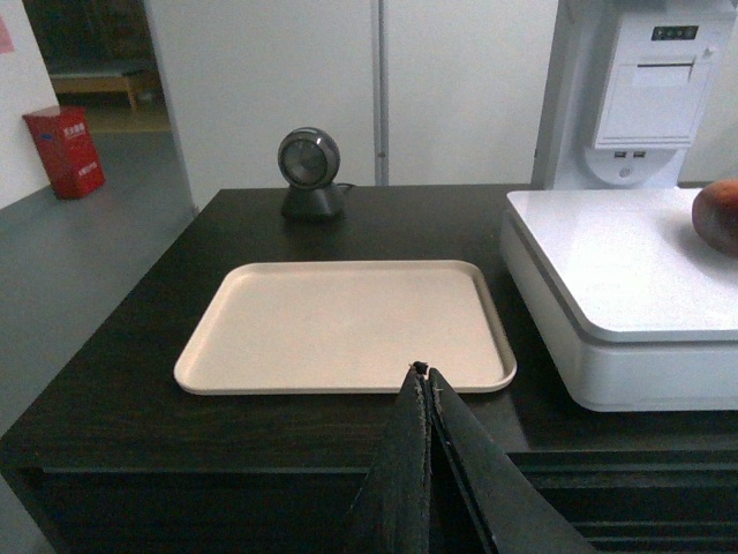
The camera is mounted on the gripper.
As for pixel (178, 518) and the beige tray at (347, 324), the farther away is the beige tray at (347, 324).
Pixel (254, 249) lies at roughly 63.3 centimeters from the camera.
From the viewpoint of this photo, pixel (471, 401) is 38.1 centimeters away.
